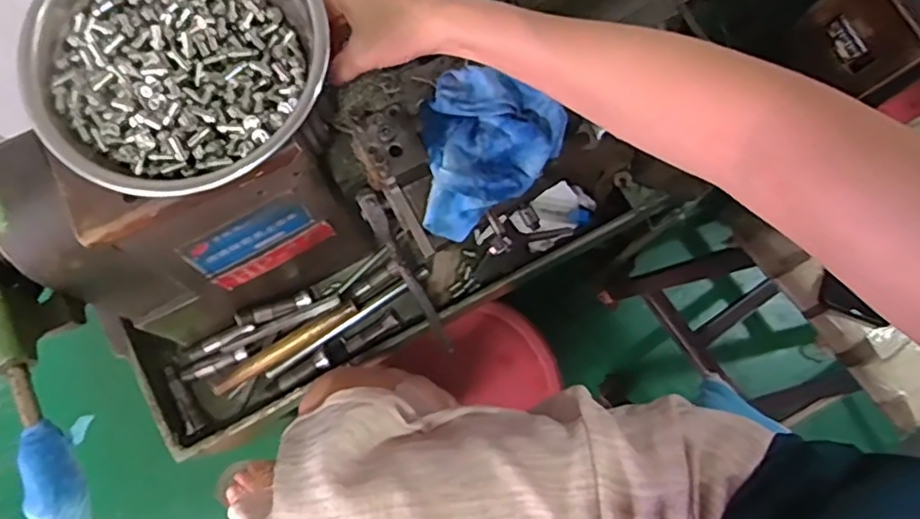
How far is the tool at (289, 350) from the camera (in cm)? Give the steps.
Edges: (212, 391), (355, 306)
Real size parallel to the image plane ≈ 16.7 cm
Size in the image = √((355 - 212)² + (391 - 306)²) = 166 px
Focal length ≈ 630 px
Distance from the camera = focal length × real size / size in the image = 630 × 16.7 / 166 = 63.4 cm
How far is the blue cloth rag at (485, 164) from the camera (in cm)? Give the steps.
Edges: (464, 66), (462, 241)
Real size parallel to the image plane ≈ 12.9 cm
Size in the image = √((464 - 462)² + (241 - 66)²) = 175 px
Distance from the camera = focal length × real size / size in the image = 630 × 12.9 / 175 = 46.4 cm
